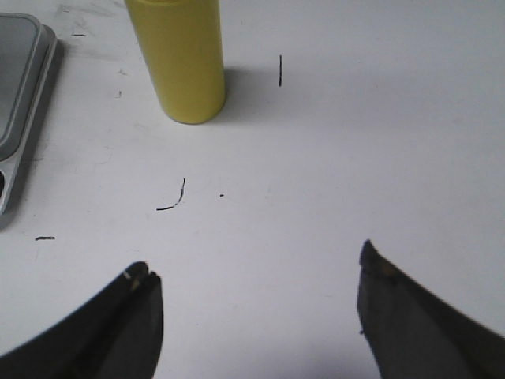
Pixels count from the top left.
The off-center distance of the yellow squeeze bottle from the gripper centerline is 5.2 cm to the left.
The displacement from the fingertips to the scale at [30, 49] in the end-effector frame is 20.0 cm to the left, 5.8 cm up and 26.8 cm forward.
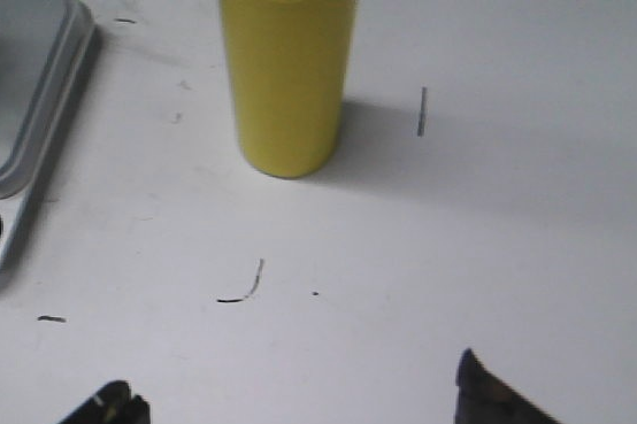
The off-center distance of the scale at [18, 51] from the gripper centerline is 16.2 cm to the left.
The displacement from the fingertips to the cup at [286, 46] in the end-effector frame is 0.5 cm to the left, 7.2 cm up and 16.9 cm forward.
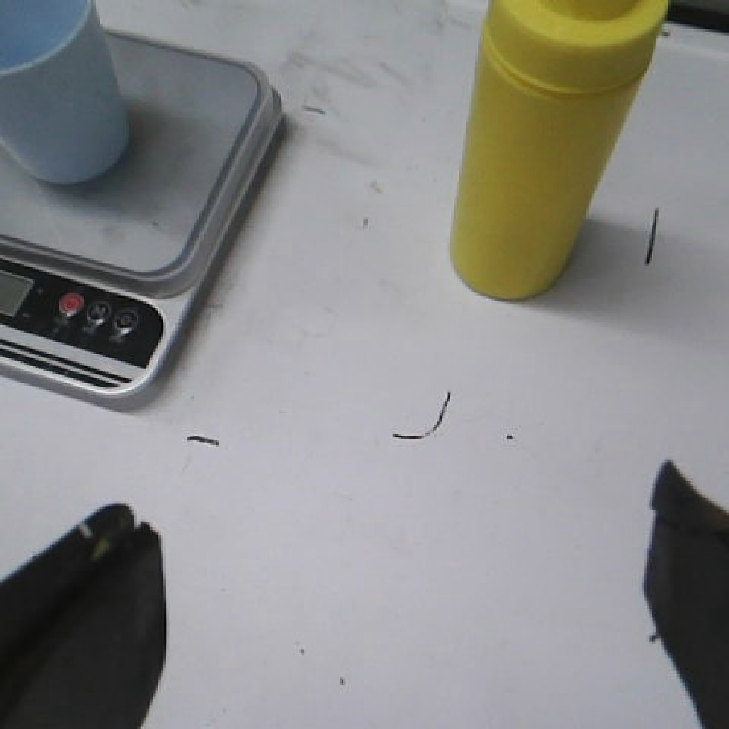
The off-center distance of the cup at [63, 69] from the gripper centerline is 13.7 cm to the left.
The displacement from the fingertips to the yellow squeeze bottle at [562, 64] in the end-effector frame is 5.6 cm to the right, 7.1 cm up and 17.4 cm forward.
